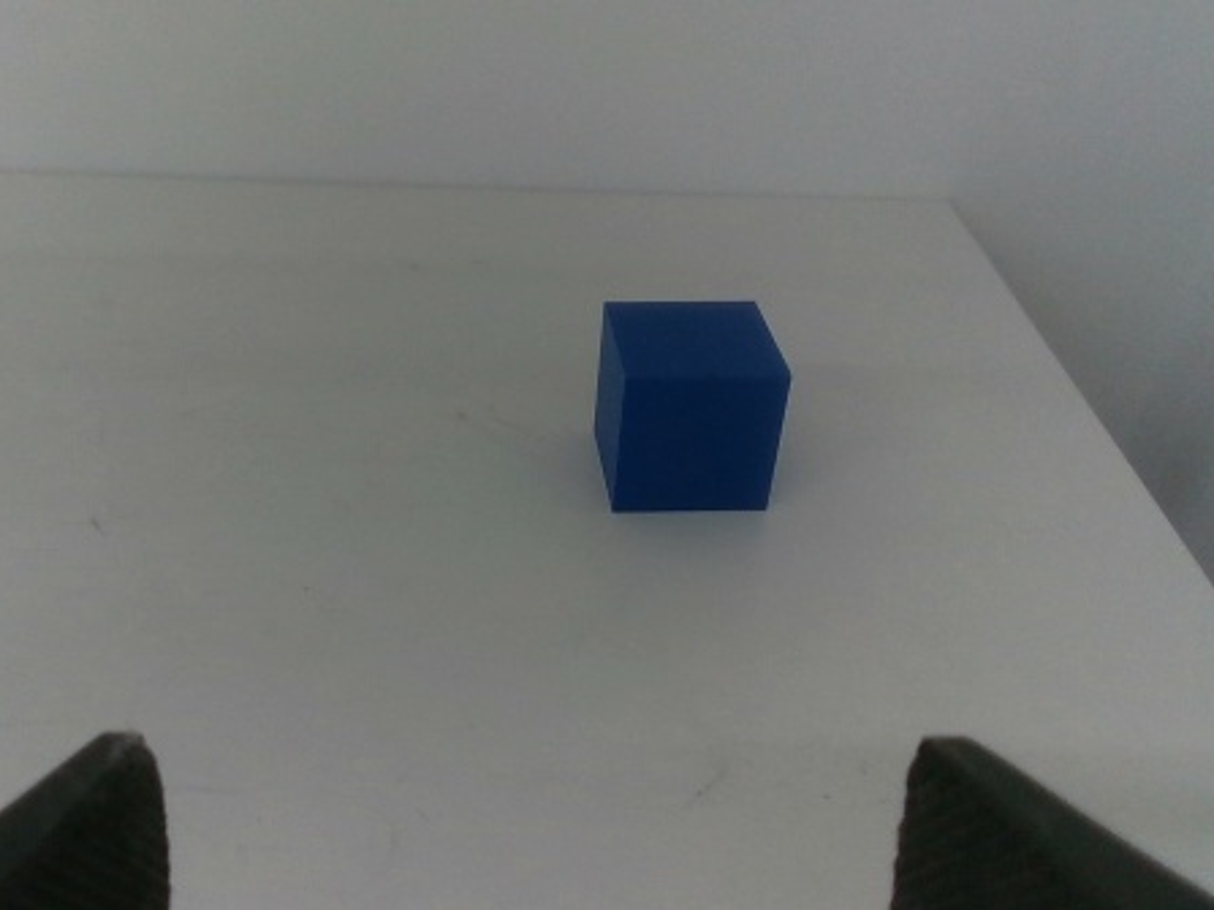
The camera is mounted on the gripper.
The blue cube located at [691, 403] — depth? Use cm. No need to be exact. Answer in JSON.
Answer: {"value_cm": 38}
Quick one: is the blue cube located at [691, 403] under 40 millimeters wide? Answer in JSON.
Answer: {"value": false}
